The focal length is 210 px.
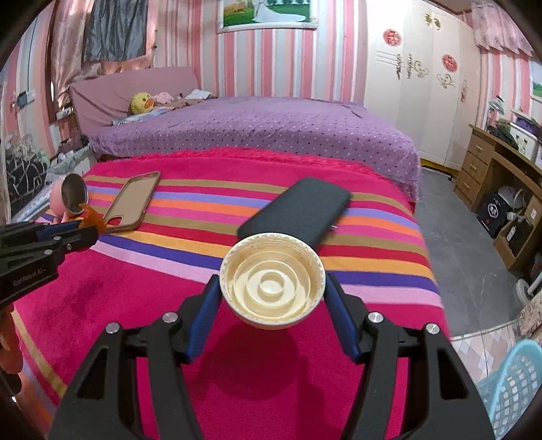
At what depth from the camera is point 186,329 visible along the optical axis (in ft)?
0.220

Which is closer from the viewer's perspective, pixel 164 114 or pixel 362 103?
pixel 164 114

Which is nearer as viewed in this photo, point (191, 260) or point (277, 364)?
point (277, 364)

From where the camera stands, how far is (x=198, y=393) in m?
0.100

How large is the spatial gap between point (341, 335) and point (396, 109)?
2421 mm

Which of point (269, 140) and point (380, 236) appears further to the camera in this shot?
point (269, 140)

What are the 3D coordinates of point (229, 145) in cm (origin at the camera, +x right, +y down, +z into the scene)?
(-19.5, -36.2, 92.2)

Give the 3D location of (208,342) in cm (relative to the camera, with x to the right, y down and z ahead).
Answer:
(-4.8, 9.1, 13.5)

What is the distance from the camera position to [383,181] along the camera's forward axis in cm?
32.8

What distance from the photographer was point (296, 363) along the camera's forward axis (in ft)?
0.404

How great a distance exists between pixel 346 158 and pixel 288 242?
837 millimetres

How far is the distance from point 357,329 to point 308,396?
0.084 metres

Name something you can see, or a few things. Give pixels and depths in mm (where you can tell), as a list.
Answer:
- cap (272, 284): 122 mm
- blue basket (508, 382)

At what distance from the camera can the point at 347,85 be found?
84.64 inches

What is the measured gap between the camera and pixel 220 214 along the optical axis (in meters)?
0.259

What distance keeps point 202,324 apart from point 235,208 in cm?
20.2

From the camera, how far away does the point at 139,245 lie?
21.3 centimetres

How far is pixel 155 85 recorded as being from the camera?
1.679 metres
